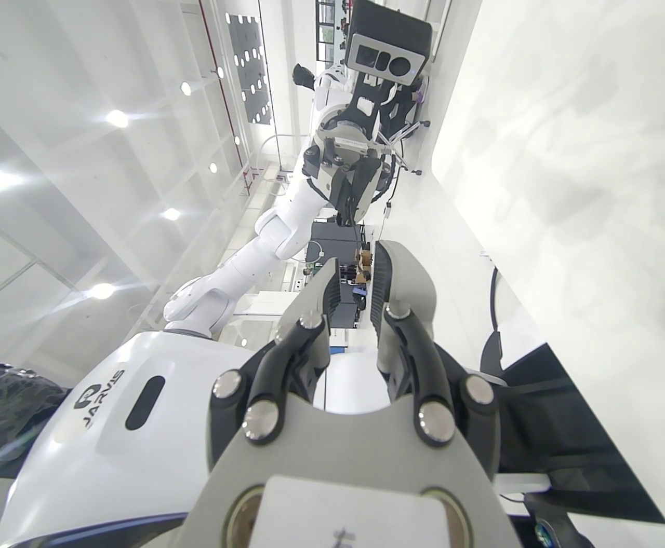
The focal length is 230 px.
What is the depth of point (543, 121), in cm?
29.3
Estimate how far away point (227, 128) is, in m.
6.339
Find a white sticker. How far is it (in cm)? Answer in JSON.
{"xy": [298, 512], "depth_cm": 4.4}
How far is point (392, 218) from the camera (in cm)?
361.7
